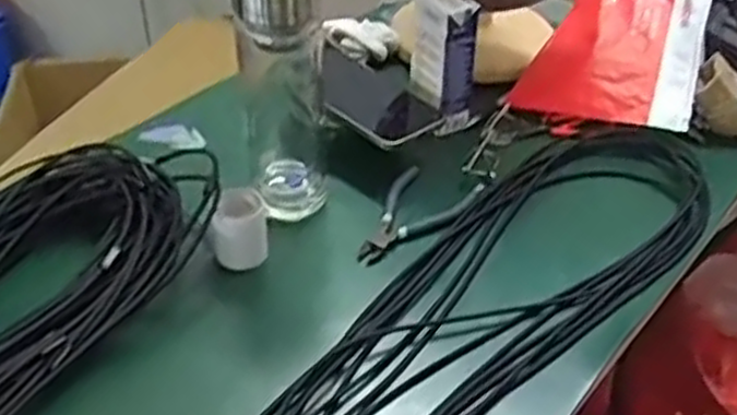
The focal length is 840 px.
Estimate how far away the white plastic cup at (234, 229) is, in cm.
65.8
